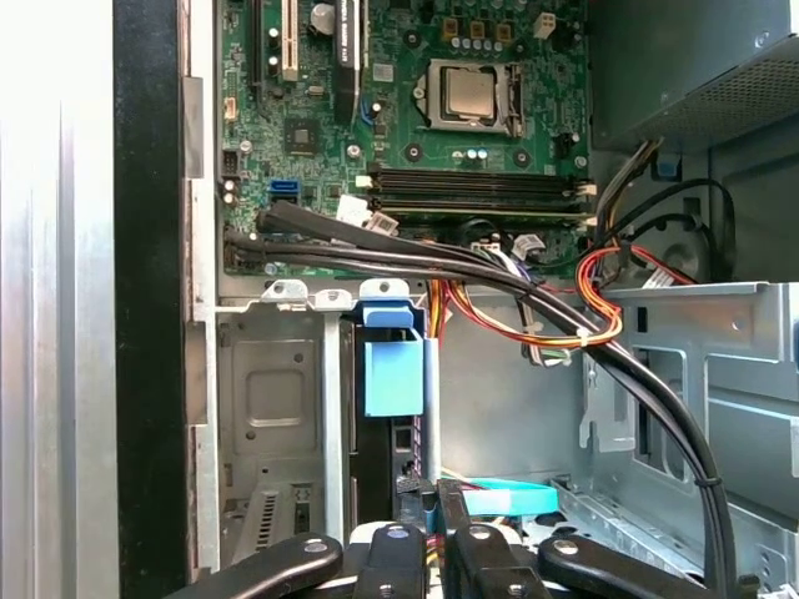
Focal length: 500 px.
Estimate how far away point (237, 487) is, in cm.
30.8
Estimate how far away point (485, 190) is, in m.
0.321
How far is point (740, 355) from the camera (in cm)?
22.5
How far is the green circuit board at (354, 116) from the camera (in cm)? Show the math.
Real span ≈ 24.6 cm
Opposite edges: (220, 116), (587, 116)
Span in the image = 587 - 220 = 367 px
Depth = focal length * real span / span in the image = 500 * 24.6 / 367 = 33.5 cm
